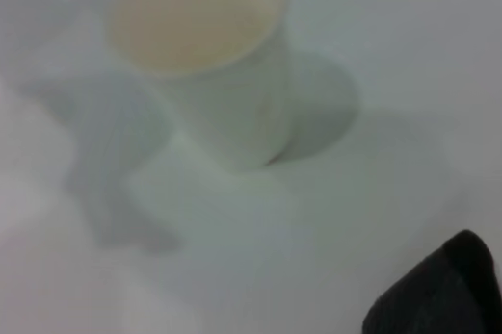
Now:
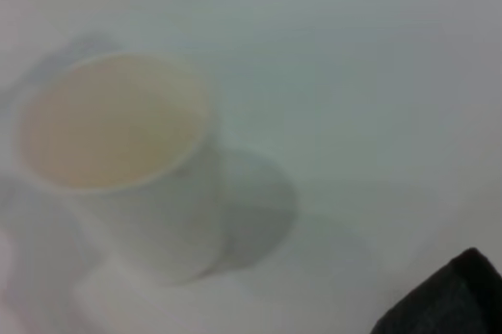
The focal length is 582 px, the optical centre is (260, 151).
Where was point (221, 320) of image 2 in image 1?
[293, 193]
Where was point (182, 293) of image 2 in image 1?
[257, 170]
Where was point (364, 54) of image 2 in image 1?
out of view
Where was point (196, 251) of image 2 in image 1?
[271, 131]
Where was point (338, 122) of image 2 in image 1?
[407, 17]
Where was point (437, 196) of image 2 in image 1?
out of view
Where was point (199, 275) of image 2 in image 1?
[273, 156]
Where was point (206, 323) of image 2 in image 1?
[280, 196]
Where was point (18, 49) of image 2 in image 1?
out of view
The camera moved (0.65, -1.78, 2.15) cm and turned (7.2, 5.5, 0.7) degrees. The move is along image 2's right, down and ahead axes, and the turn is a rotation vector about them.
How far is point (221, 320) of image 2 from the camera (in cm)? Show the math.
Same point in image 1: (293, 193)
Lens distortion: small
Corrected for the turn = (293, 193) rotated by (-7.2, -5.5, -0.7) degrees = (238, 267)
Shift in y = 267 − 320 = -53 px
Pixels from centre = 267 − 151 = 116 px
Depth = (focal length × move down − pixels from centre × move ahead) ÷ shift = (582 × (-1.78) − 116 × 2.15) ÷ (-53) = (-1035.96 − 249.4) ÷ (-53) = -1285.36 ÷ (-53) = 24.3 cm
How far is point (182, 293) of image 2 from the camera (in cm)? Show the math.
Same point in image 1: (257, 170)
Lens distortion: small
Corrected for the turn = (257, 170) rotated by (-7.2, -5.5, -0.7) degrees = (201, 245)
Shift in y = 245 − 293 = -48 px
Pixels from centre = 245 − 151 = 94 px
Depth = (focal length × move down − pixels from centre × move ahead) ÷ shift = (582 × (-1.78) − 94 × 2.15) ÷ (-48) = (-1035.96 − 202.1) ÷ (-48) = -1238.06 ÷ (-48) = 25.8 cm
